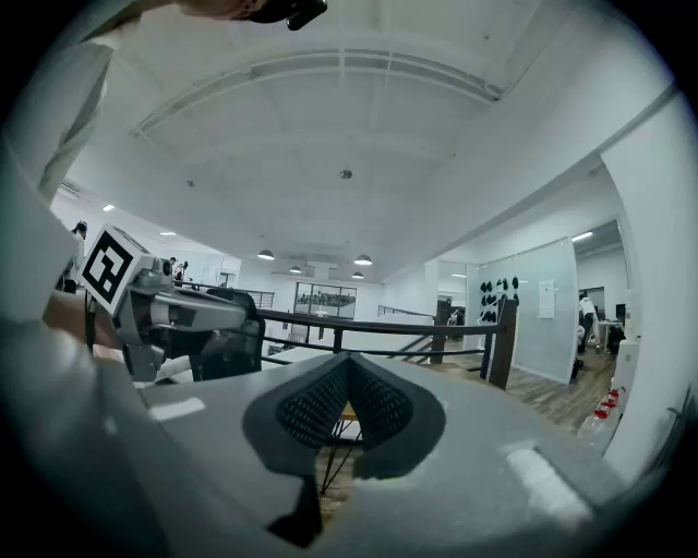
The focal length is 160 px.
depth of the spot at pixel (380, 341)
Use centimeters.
~266.4 cm.

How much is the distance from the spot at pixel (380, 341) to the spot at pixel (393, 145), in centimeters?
~329.1 cm.

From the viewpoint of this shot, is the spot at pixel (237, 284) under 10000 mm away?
Yes.

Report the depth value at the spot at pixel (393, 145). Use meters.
~2.252 m.

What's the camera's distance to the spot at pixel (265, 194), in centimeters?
~352.6 cm.

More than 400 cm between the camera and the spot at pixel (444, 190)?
No.

